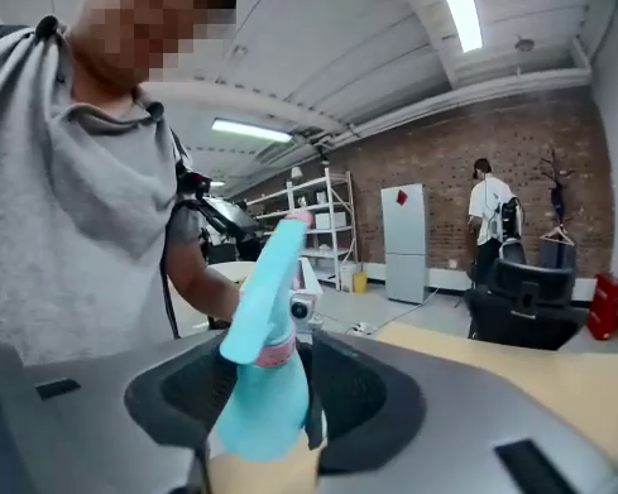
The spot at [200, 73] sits 1317 mm from the camera.
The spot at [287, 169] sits 4331 mm from the camera.
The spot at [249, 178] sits 5286 mm from the camera.
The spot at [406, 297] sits 2417 mm from the camera.
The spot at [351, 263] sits 3321 mm from the camera.
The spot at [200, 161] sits 3545 mm from the camera.
